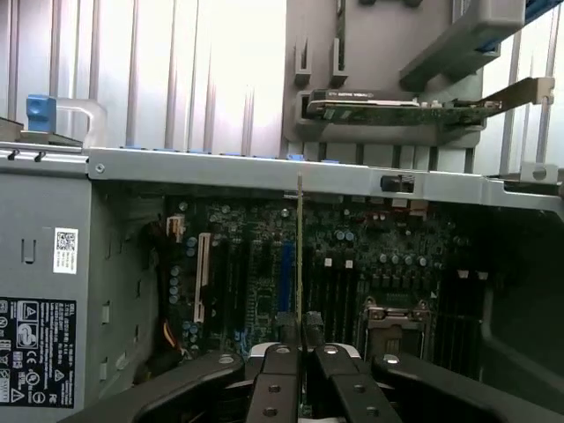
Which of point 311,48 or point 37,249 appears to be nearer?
point 37,249

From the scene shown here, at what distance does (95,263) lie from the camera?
20.7cm

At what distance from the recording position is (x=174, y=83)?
13.85 inches

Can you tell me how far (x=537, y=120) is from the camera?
1.223ft

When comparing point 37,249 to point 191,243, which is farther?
point 191,243

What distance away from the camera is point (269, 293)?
0.35 metres

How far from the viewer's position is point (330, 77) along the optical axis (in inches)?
13.64

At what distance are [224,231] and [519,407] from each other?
29.0 cm

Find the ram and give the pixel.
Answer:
[299,252]

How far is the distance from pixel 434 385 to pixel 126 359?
0.816 ft

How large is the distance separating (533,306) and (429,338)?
0.10 metres

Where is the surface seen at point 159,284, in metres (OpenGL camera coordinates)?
(-0.117, -0.066, -0.333)

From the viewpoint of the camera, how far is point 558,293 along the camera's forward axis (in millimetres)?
273

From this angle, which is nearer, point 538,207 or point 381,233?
point 538,207

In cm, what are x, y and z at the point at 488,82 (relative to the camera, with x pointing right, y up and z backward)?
(22.2, 14.3, -36.7)

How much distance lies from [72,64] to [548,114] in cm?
50.4

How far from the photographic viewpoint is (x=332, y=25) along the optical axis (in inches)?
13.71

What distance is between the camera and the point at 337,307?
0.35 meters
